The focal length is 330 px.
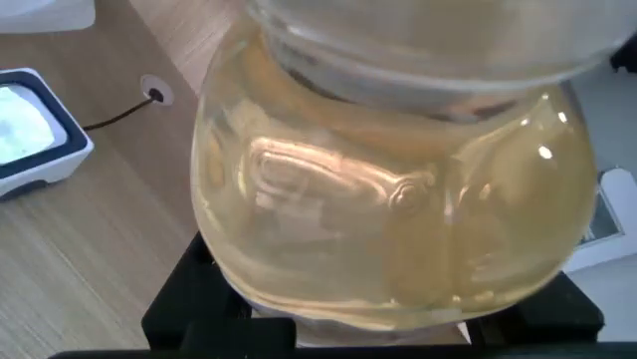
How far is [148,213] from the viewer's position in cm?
41.1

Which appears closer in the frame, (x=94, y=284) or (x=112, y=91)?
(x=94, y=284)

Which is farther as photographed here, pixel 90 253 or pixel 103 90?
pixel 103 90

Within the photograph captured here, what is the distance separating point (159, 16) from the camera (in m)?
0.540

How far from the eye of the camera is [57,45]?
407 millimetres

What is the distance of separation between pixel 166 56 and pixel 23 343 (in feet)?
1.516

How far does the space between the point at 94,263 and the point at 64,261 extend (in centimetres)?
2.7

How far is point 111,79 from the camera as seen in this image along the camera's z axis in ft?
1.486

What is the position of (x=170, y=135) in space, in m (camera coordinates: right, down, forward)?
(-0.224, -0.066, 0.498)

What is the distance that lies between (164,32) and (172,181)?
27.3 cm

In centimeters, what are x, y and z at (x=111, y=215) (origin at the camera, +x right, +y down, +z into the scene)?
(-23.6, 4.4, 37.1)

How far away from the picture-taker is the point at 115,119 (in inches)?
16.94

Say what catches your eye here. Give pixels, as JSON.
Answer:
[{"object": "bottle", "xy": [399, 219]}]

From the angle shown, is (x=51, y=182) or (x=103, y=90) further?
(x=103, y=90)

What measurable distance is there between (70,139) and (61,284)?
138mm

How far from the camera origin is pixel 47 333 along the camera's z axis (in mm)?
281

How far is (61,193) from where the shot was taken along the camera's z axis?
33.7 centimetres

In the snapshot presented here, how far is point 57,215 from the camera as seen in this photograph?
326 mm
